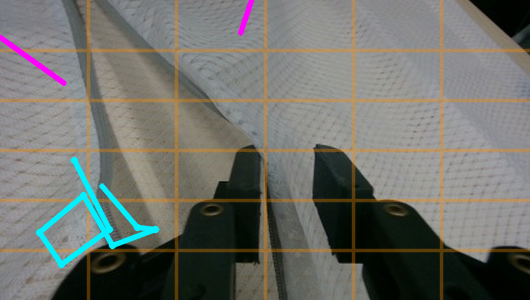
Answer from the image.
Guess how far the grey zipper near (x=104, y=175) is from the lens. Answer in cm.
About 10.8 cm.
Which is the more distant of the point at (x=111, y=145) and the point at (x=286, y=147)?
The point at (x=286, y=147).
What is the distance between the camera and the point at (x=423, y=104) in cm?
About 21.2 cm.
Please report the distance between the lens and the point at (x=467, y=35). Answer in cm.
About 30.4 cm.
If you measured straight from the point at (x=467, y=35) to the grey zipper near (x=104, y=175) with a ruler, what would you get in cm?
About 37.8 cm.
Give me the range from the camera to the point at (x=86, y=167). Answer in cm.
About 11.2 cm.
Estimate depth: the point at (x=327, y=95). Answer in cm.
About 19.8 cm.
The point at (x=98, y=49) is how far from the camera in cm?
About 16.4 cm.
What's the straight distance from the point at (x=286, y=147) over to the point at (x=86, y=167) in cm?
About 10.0 cm.
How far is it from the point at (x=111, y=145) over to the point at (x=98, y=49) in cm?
About 7.8 cm.
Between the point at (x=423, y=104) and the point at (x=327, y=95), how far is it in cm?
About 8.0 cm.
